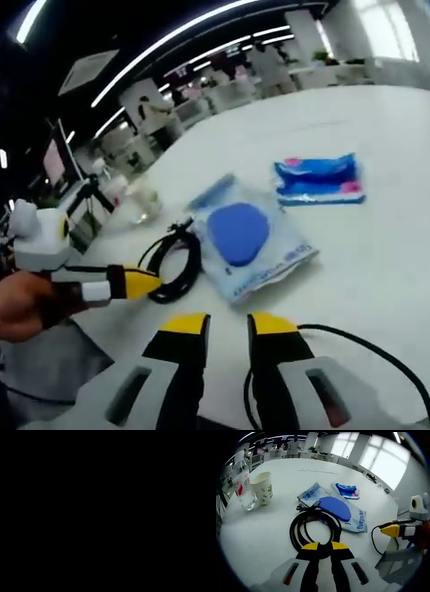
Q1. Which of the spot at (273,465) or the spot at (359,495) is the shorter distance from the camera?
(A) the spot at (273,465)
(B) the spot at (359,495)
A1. (B)

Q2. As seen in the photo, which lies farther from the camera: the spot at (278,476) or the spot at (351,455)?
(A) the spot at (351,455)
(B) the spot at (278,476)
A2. (A)

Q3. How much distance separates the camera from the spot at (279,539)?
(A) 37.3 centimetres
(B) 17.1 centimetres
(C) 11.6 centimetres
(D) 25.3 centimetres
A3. (C)

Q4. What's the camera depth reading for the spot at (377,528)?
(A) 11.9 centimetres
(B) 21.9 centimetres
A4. (B)

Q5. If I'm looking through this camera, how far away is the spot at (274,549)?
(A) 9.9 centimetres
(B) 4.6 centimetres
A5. (A)

